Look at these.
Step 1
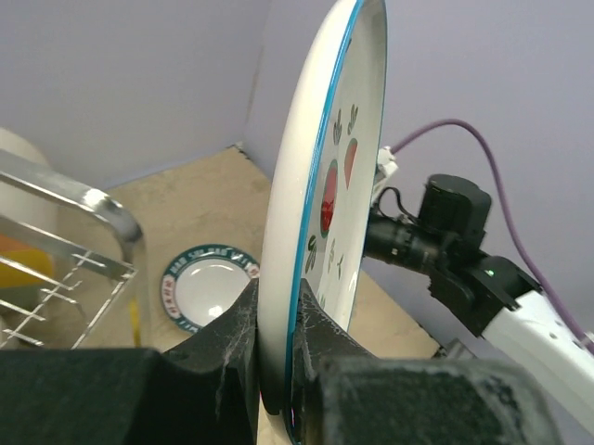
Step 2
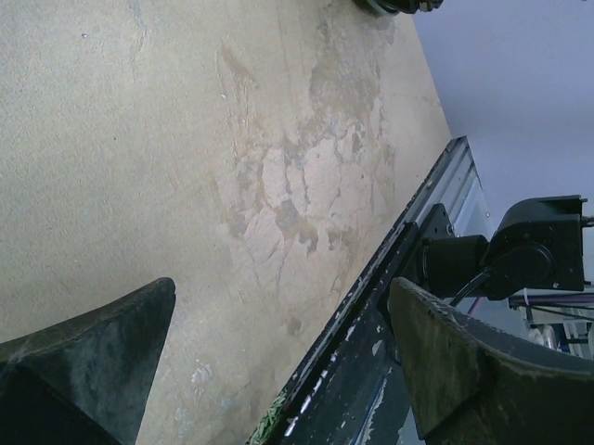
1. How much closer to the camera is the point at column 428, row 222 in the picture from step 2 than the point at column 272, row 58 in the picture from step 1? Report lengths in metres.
0.408
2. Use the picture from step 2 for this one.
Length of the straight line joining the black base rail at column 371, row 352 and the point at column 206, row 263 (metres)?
0.176
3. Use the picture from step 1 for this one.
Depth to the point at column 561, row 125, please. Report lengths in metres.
0.498
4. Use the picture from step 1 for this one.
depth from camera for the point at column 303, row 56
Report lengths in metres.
0.762
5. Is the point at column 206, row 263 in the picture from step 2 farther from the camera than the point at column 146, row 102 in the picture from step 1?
No.
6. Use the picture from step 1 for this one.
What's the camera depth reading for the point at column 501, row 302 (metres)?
0.342
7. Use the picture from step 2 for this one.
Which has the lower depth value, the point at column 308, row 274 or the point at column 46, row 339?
point at column 46, row 339
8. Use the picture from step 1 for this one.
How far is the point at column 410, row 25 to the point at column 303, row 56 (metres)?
0.247
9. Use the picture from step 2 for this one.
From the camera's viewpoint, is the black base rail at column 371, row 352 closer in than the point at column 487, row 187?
Yes.
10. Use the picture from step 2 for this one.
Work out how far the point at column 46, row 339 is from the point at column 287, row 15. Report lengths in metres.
0.290
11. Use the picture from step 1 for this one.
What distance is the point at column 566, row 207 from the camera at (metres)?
0.531
